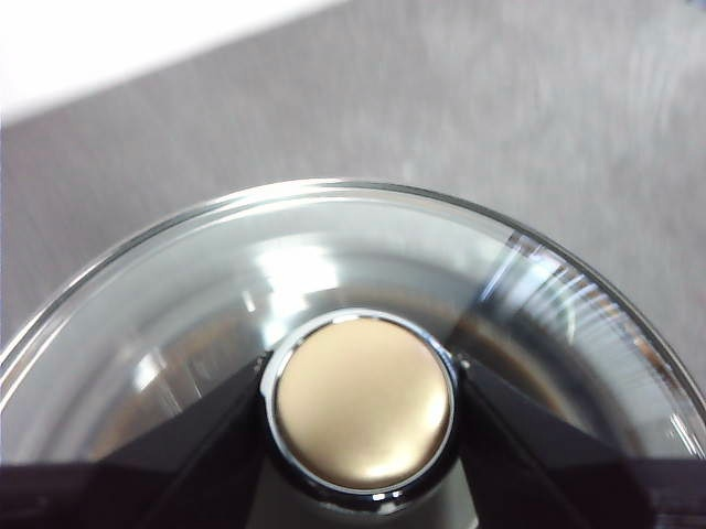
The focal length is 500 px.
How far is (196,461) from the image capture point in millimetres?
80

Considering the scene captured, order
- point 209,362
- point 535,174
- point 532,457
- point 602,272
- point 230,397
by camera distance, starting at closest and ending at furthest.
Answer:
1. point 532,457
2. point 230,397
3. point 209,362
4. point 602,272
5. point 535,174

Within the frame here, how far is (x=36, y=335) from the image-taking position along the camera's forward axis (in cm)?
15.2

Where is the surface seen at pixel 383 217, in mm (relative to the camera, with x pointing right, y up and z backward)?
(8, 17, -182)

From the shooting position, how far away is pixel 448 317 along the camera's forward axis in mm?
178

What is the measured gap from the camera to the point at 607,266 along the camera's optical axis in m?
0.428

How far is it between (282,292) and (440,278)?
0.057 meters

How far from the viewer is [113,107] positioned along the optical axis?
508 mm

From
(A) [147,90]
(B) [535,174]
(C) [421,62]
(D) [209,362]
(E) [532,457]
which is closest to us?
(E) [532,457]

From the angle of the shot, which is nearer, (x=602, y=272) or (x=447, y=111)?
(x=602, y=272)

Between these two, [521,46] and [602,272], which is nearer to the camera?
[602,272]

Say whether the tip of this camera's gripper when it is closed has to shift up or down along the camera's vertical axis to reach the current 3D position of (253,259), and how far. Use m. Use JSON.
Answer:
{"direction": "up", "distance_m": 0.029}

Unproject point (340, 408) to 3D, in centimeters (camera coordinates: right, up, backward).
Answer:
(-0.4, -2.8, -9.8)

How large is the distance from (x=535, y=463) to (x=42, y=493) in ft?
0.219

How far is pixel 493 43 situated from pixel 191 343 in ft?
1.916

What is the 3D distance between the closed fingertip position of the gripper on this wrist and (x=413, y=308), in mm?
53

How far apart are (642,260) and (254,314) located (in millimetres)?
380

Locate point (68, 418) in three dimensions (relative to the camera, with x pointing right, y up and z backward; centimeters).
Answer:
(-8.7, -4.6, -15.1)

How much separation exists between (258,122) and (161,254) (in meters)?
0.367

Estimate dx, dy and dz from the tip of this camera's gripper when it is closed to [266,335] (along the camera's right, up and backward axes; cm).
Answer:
(-3.3, 0.2, -4.2)

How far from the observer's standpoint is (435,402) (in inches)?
3.90

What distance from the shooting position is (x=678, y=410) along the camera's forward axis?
151 millimetres

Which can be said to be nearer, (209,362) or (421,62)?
(209,362)

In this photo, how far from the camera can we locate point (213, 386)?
0.546 ft

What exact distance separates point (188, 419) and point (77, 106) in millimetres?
521

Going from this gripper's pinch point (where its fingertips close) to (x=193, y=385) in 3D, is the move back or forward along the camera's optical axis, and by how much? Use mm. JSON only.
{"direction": "forward", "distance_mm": 32}

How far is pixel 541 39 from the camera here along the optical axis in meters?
0.632
